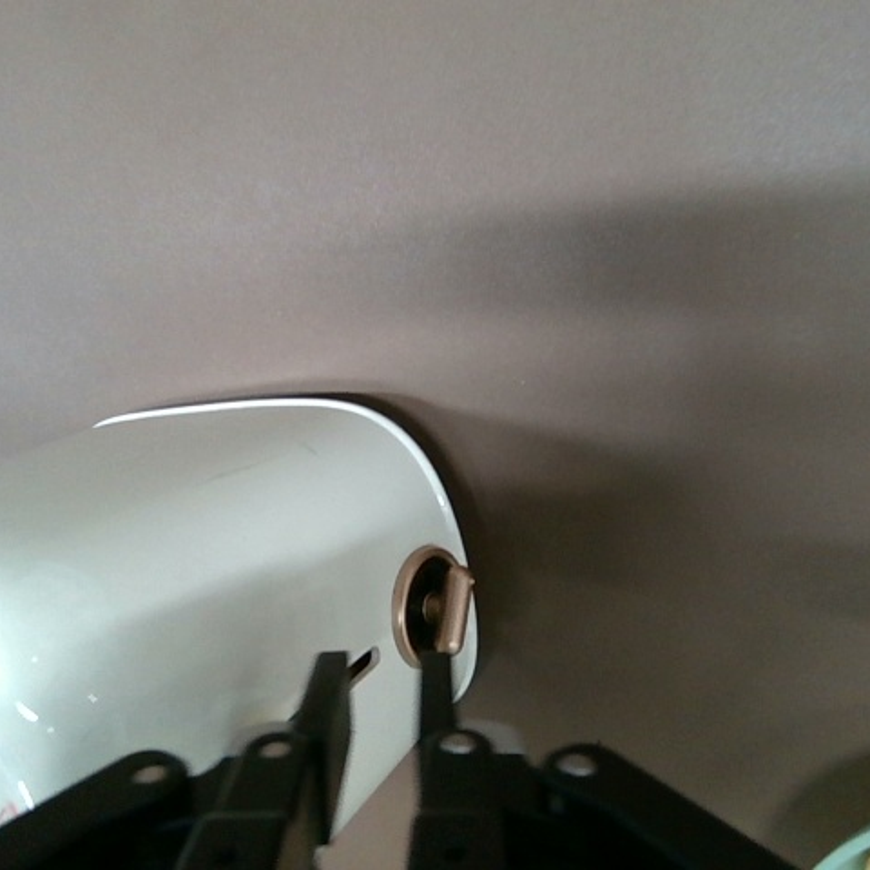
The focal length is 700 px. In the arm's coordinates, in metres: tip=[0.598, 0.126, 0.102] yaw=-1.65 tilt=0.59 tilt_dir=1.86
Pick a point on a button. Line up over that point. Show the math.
Button: at (443, 602)
Where the gripper would land: (576, 497)
Gap right in the picture ≈ -0.029 m
Gap up in the picture ≈ -0.028 m
Picture right, in the arm's axes = (cos(yaw), sin(yaw)) = (cos(-1.65), sin(-1.65)) = (-0.079, -0.997)
Picture up, in the arm's axes = (-sin(yaw), cos(yaw)) = (0.997, -0.079)
Move = gap right × picture right + gap up × picture up = -0.029 × (-0.079, -0.997) + (-0.028) × (0.997, -0.079) = (-0.026, 0.031) m
Target = tip + move = (0.598, 0.126) + (-0.026, 0.031) = (0.572, 0.157) m
Length of the move = √((-0.026)² + 0.031²) = 0.040 m
Lined up to begin with (within 0.02 m)? 0.040 ≥ 0.02, so no
